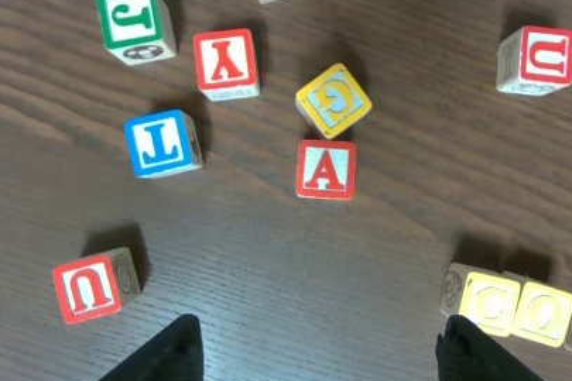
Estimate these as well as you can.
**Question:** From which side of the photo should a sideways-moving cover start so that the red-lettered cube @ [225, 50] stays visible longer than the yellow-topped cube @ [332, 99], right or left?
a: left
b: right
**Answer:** b

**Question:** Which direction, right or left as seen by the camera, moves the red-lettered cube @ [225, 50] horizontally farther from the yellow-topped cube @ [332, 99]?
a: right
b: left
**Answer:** b

